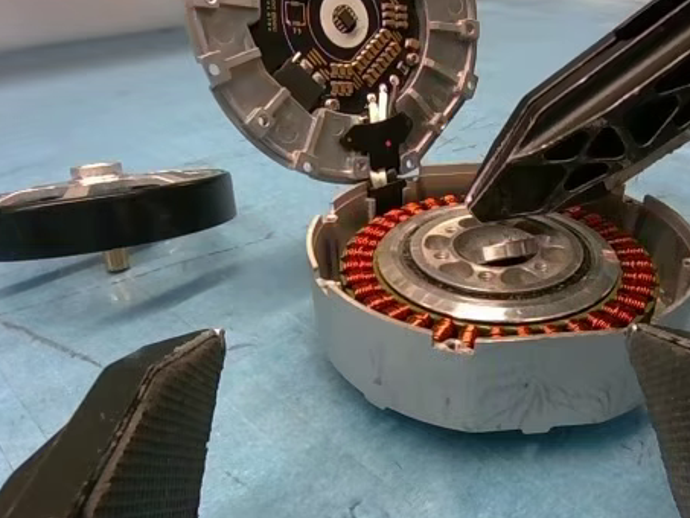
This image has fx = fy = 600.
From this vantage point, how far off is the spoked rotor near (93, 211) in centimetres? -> Depth: 17.5 cm.
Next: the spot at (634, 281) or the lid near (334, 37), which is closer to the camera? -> The spot at (634, 281) is nearer.
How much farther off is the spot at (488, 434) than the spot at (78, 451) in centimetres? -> 7.0 cm behind.
